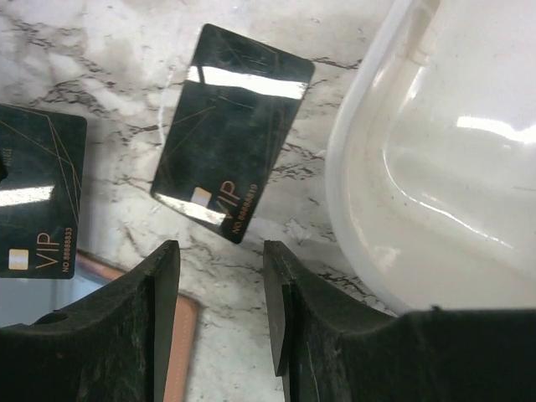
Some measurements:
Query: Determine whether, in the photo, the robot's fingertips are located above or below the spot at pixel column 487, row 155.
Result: The robot's fingertips appear below the spot at pixel column 487, row 155 in the photo.
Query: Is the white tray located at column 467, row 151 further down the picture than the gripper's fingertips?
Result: No.
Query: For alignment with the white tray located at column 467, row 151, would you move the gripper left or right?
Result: Should be right.
